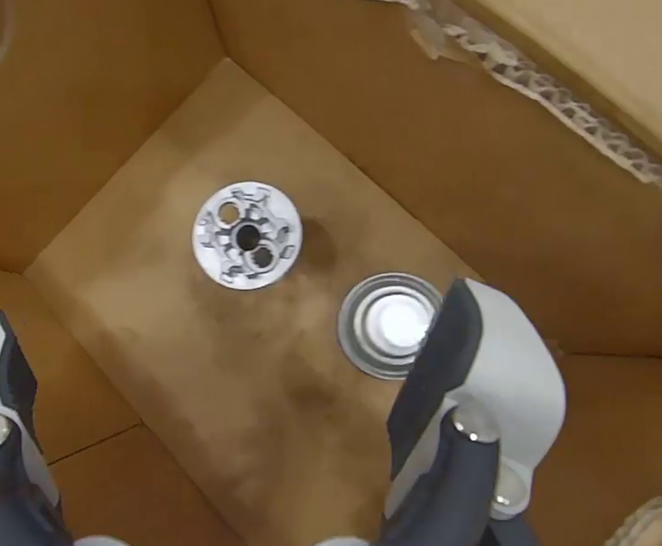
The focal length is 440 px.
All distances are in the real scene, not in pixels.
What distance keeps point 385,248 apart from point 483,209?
0.256 ft

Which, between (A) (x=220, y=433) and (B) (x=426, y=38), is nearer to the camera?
(B) (x=426, y=38)

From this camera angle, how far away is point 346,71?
203 mm

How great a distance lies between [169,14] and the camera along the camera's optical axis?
9.23 inches

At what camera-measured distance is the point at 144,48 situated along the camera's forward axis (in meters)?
0.236

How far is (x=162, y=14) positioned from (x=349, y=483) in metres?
0.296

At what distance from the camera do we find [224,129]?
0.295 m

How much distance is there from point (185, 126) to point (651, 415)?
293mm

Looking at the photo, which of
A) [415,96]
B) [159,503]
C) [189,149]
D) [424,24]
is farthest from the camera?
[189,149]

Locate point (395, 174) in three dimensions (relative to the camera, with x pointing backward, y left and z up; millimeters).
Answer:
(-261, -36, 55)

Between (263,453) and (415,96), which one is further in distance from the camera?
(263,453)

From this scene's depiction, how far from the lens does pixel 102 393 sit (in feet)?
0.849

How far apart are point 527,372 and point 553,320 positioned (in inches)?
7.47

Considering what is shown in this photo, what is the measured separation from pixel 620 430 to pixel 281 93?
249 mm

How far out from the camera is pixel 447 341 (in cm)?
9.8

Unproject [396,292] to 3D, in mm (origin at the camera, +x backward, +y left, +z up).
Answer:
(-279, -39, -14)

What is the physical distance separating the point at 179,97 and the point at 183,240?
104mm

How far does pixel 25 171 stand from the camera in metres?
0.226

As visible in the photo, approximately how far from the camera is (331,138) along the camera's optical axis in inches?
11.27

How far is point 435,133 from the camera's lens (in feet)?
0.641

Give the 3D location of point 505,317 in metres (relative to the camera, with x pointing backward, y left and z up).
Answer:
(-0.096, -0.035, -0.009)

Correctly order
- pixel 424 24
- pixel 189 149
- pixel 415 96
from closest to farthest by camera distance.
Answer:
pixel 424 24 < pixel 415 96 < pixel 189 149

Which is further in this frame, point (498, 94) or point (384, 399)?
point (384, 399)
